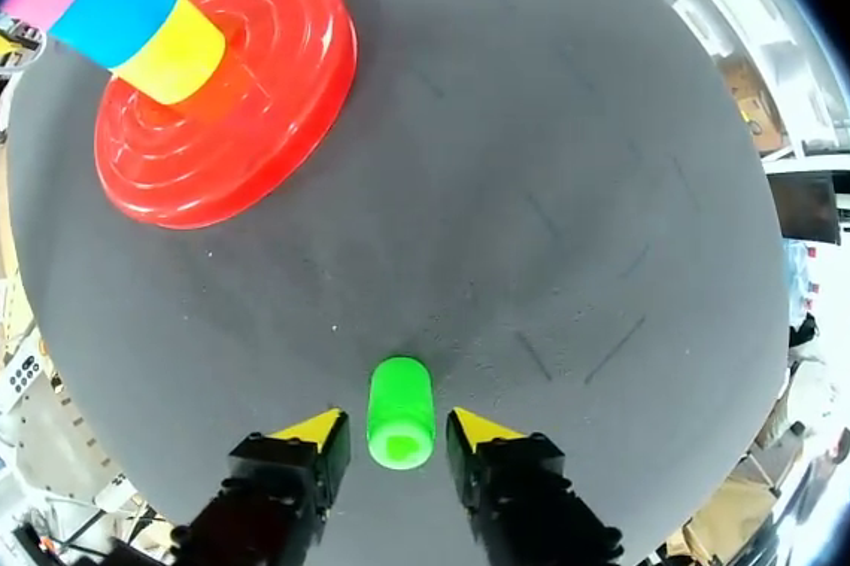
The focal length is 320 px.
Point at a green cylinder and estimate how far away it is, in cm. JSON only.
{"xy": [400, 395], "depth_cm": 11.4}
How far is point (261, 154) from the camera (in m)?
0.116
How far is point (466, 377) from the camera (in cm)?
15.0
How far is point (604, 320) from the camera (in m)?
0.145
